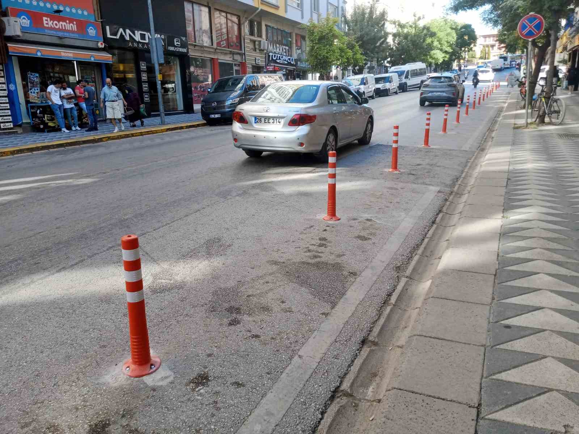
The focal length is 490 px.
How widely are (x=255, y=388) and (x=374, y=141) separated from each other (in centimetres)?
1105

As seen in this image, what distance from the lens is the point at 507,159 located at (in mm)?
9922

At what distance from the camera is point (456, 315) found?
347cm

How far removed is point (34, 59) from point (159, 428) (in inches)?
729

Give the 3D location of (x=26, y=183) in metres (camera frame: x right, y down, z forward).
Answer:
(-4.52, -0.58, 8.41)

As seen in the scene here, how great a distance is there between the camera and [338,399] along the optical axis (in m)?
2.68

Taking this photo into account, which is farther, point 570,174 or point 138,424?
point 570,174

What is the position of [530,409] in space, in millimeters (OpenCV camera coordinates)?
(1191, 953, 2414)

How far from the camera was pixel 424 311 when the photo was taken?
3559 mm

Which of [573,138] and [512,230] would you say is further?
[573,138]

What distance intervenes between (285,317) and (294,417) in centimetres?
111

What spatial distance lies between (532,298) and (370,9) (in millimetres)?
55341

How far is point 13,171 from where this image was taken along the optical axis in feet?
32.1

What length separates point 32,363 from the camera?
297 centimetres

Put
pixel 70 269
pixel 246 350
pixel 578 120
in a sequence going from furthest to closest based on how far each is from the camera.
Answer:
1. pixel 578 120
2. pixel 70 269
3. pixel 246 350

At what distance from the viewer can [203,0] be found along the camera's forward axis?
27.2m

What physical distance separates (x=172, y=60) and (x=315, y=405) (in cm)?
2571

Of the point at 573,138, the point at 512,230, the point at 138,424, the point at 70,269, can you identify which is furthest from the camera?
the point at 573,138

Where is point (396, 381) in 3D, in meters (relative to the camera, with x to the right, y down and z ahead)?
(0.59, 0.91, 2.71)

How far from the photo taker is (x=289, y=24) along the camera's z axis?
3938 cm

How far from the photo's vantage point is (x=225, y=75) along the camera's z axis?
30.8 m

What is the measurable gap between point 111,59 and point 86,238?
17239 mm

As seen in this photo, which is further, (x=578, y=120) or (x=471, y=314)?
(x=578, y=120)
